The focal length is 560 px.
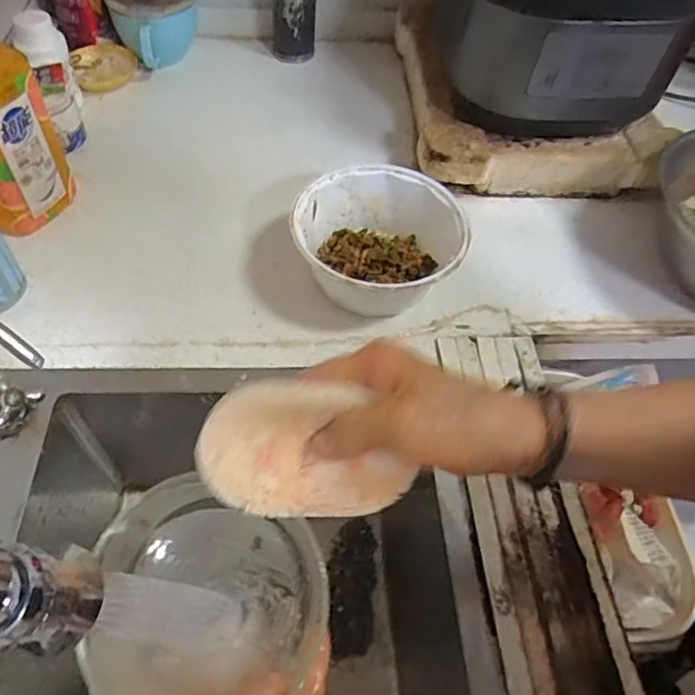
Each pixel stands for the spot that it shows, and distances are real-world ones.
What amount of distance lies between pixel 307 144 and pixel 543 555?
565 mm

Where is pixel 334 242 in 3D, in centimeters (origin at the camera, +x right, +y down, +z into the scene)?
(-1.4, -11.4, 59.7)

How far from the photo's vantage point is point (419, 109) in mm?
737

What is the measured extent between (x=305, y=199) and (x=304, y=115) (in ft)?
0.881

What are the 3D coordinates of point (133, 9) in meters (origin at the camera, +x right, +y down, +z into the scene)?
(-0.290, -0.459, 0.711)

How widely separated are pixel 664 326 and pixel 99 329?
0.558 meters

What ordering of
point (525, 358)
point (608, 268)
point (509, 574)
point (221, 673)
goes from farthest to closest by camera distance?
point (608, 268) → point (525, 358) → point (509, 574) → point (221, 673)

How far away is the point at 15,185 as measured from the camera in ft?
1.770

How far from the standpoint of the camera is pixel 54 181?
0.578 meters

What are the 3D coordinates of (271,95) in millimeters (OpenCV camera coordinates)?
(-105, -348, 745)

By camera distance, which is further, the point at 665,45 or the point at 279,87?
the point at 279,87

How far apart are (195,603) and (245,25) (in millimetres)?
818

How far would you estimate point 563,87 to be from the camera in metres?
0.589

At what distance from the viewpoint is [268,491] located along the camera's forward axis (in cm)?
30.9

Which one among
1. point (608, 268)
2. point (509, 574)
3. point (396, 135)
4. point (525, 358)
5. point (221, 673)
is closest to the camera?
point (221, 673)

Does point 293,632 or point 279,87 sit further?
point 279,87

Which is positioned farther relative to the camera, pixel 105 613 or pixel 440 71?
pixel 440 71

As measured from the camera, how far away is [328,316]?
560 mm

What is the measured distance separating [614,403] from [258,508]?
0.636 ft

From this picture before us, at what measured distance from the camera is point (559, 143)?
0.659m

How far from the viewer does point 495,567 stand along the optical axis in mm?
450

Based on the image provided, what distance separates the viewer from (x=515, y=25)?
55.6 cm

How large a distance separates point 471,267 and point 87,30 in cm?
64.9
